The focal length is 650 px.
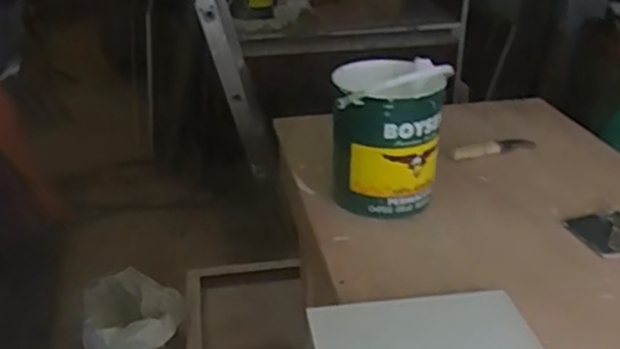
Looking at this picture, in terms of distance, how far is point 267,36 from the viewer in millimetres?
2308

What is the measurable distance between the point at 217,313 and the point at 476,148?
75.1 cm

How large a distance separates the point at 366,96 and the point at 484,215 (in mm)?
273

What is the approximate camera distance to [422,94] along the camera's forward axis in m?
0.950

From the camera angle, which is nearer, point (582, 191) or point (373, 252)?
point (373, 252)

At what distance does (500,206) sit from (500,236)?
2.98 inches

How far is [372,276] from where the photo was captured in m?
0.878

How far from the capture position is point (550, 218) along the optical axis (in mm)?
999

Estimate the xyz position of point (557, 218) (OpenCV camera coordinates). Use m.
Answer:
(0.381, 0.068, 0.996)

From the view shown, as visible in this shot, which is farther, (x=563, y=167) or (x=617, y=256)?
(x=563, y=167)

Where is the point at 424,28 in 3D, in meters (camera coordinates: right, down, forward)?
(0.411, -0.524, 2.322)

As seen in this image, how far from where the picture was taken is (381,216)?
0.995 metres

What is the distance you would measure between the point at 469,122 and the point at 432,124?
16.49 inches

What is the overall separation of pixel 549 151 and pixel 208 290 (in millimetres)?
891

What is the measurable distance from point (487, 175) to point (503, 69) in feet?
5.082

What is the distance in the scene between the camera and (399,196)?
3.175ft

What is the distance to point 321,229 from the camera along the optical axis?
3.105 feet

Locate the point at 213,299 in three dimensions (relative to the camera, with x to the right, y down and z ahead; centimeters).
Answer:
(-24.0, 31.1, 160.8)

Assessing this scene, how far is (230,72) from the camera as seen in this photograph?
1865 millimetres

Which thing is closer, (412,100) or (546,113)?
(412,100)

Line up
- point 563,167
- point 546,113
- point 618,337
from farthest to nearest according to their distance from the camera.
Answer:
point 546,113
point 563,167
point 618,337

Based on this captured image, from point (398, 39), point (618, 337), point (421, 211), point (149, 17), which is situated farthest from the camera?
point (149, 17)

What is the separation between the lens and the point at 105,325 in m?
1.419
